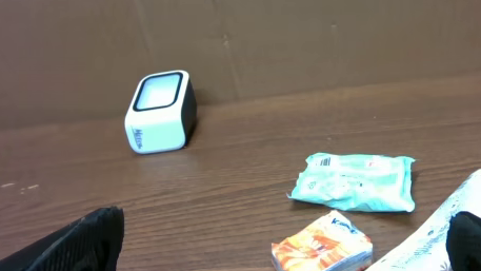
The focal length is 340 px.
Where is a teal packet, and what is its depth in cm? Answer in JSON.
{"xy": [353, 182], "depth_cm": 35.1}
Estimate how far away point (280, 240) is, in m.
0.331
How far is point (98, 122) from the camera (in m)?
0.680
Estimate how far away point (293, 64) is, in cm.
63.9
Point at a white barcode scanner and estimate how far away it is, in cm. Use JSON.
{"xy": [160, 117], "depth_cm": 51.5}
